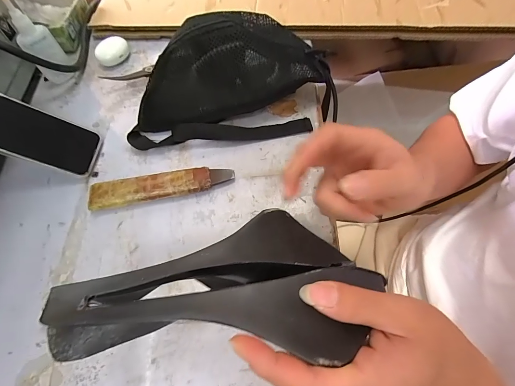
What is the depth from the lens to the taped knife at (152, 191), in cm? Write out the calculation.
Opposite edges: (88, 197), (234, 174)
Actual size across the view: about 19.6 cm
Apparent size = sqrt((234 - 88)^2 + (197 - 174)^2) = 148 px
Focal length: about 270 px
Depth = focal length * actual size / apparent size = 270 * 19.6 / 148 = 35.8 cm
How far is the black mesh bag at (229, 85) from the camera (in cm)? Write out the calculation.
Opposite edges: (128, 132), (337, 114)
Actual size across the view: about 28.5 cm
Apparent size = sqrt((337 - 128)^2 + (132 - 114)^2) = 210 px
Depth = focal length * actual size / apparent size = 270 * 28.5 / 210 = 36.6 cm
